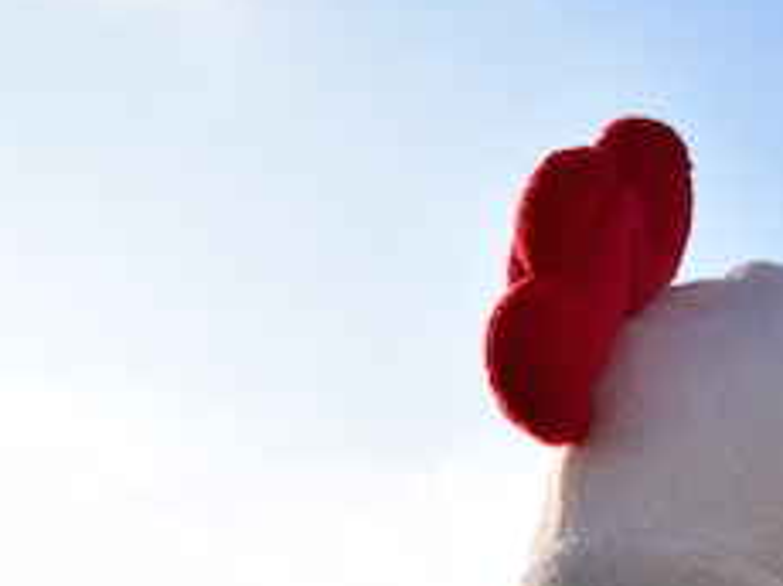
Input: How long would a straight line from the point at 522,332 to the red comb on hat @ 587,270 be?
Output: approximately 39 millimetres
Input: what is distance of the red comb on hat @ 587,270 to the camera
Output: approximately 895 millimetres
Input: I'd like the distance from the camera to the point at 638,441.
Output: approximately 861 millimetres
